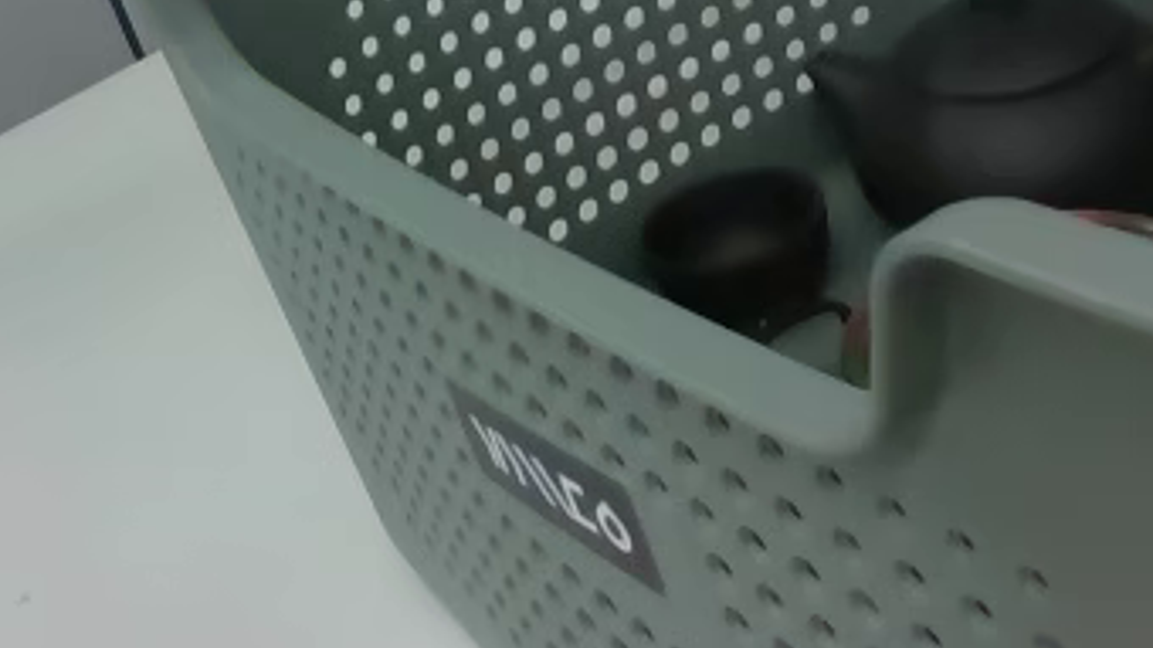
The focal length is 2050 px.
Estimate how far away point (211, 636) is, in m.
0.49
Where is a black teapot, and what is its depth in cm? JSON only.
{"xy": [1015, 100], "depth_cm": 48.0}
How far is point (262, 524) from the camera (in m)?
0.52
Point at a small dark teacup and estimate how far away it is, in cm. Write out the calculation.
Position in the image: (734, 232)
Endpoints: (642, 254), (829, 254)
Size in pixels = 829 − 642 = 187 px
Physical size ≈ 4.7 cm
Distance = focal length × physical size ÷ size in pixels = 2050 × 4.7 ÷ 187 = 51.5 cm
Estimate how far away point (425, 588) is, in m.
0.47
